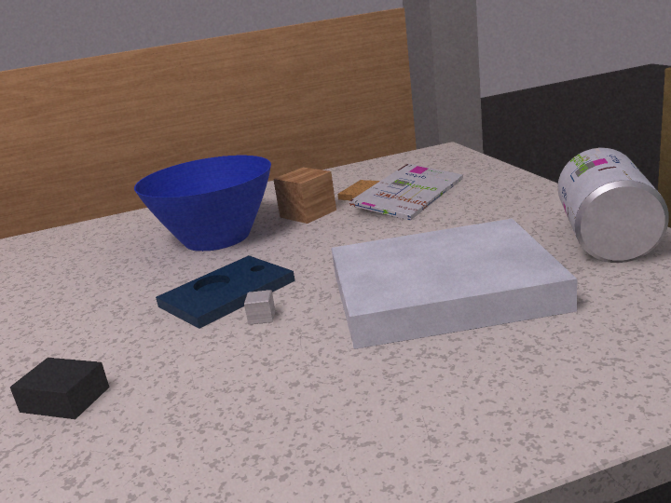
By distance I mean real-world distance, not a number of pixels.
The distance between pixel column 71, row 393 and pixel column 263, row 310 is 16.0 centimetres.
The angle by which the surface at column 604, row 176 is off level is 16°.
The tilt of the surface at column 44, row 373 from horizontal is 0°.
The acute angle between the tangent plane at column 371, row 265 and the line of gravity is 90°.
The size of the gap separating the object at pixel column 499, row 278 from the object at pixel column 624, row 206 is 3.4 centimetres.
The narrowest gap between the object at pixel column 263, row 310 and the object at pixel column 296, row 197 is 20.9 centimetres.
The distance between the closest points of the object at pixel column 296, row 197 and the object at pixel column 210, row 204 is 1.7 centimetres.
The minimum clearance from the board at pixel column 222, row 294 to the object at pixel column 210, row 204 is 5.2 centimetres.
